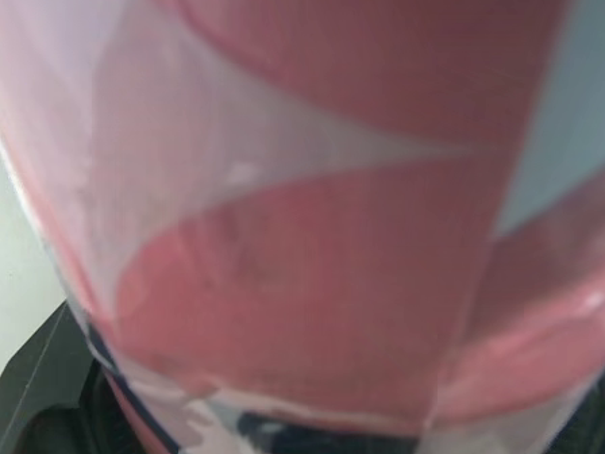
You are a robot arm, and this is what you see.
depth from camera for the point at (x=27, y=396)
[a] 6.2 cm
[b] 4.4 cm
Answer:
a
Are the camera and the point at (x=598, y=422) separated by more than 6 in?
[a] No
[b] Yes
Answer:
a
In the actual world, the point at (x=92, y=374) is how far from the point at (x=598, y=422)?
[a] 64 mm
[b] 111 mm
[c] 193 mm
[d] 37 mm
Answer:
a
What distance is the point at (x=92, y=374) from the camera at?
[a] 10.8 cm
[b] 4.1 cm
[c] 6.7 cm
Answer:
c
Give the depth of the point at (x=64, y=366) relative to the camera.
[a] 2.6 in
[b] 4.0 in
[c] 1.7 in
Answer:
a
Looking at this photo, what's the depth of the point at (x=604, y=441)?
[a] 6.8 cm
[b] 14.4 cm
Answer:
a
